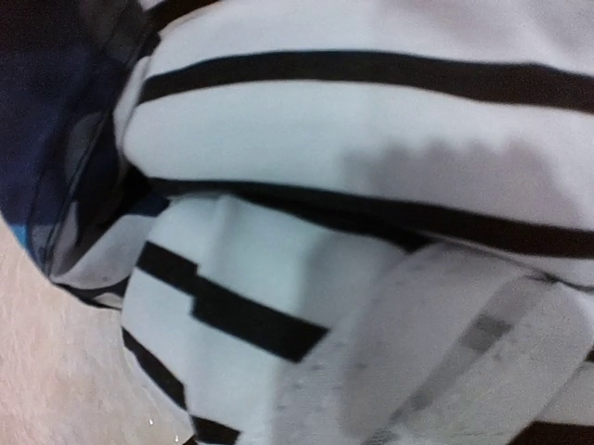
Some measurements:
Using depth, how far is the point at (114, 427) from the point at (121, 146)? (Unit: cm) Roughly is fine. Tell me briefly.
They're about 19 centimeters apart.
The point at (355, 275) to the point at (138, 401), how far? (Unit: cm) Roughly is fine. Tell me briefly.
Estimated: 18 centimeters.
How far is the point at (277, 294) from the point at (123, 413)? (Unit: cm) Roughly is fine. Tell me briefly.
It comes to 19 centimeters.
Depth reading at the point at (114, 427)? (Unit: cm) Roughly is fine. Tell me briefly.
Estimated at 15 centimeters.
Please report the distance between the lens and the point at (138, 401). (Unit: cm) Roughly is fine. Tell me briefly.
Somewhere near 15 centimeters.
closer one? the point at (123, 413) / the point at (121, 146)
Tell me briefly.
It looks like the point at (121, 146) is nearer.
Tell me how far into the scene the point at (355, 275) sits, measured from the camera. (Unit: cm) Roughly is fine. Tell me briefly.
I'd say 4 centimeters.
